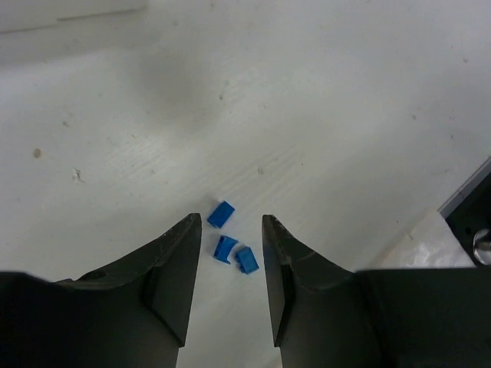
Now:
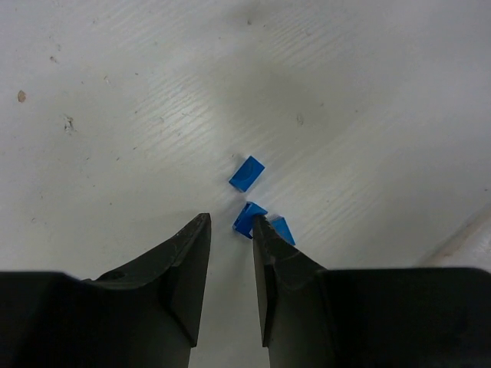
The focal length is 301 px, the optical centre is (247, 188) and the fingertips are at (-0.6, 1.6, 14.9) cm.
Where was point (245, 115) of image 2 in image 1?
[218, 168]
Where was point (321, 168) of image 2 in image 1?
[277, 208]
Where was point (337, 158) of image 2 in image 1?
[289, 200]
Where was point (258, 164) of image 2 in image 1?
[229, 206]
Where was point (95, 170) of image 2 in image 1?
[98, 212]
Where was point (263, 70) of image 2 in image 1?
[231, 134]
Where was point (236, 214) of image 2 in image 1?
[214, 245]
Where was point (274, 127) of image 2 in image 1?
[241, 177]
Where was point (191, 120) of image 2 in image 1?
[177, 172]
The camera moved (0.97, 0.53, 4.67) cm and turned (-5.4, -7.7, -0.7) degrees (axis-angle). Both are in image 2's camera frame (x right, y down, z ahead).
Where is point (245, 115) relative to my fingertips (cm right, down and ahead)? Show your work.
In image 1: (218, 168)
Lens distortion: small
Without the rotation = (218, 168) rotated by (5.4, 7.7, 0.7) degrees = (259, 139)
Disparity in y = 139 − 115 = 24 px
Pixels from centre = 139 − 188 = -49 px
Depth = (focal length × move down − pixels from centre × move ahead) / disparity = (301 × 0.53 − (-49) × 4.67) / 24 = (159.53 − (-228.83)) / 24 = 388.36 / 24 = 16.2 cm
Right of the camera = (x − centre x) × depth / focal length = (245 − 247) × 16.2 / 301 = -0.1 cm
Down from the camera = (y − centre y) × depth / focal length = (115 − 188) × 16.2 / 301 = -3.9 cm
Offset = (right, down, depth) − fingertips = (-0.1, -3.9, 16.2) − (-0.6, 1.6, 14.9) = (0.5, -5.5, 1.3) cm
If I closed now, would that point be between the fingertips? no
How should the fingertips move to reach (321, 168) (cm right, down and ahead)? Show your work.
In image 1: (277, 208)
Lens distortion: small, but the point shifts too little to triangulate reliably
Estimated depth ≈ 16.6 cm
Right of the camera = (x − centre x) × depth / focal length = (321 − 247) × 16.6 / 301 = 4.1 cm
Down from the camera = (y − centre y) × depth / focal length = (168 − 188) × 16.6 / 301 = -1.1 cm
Offset = (right, down, depth) − fingertips = (4.1, -1.1, 16.6) − (-0.6, 1.6, 14.9) = (4.7, -2.7, 1.7) cm
If I closed now, would that point be between the fingertips? no
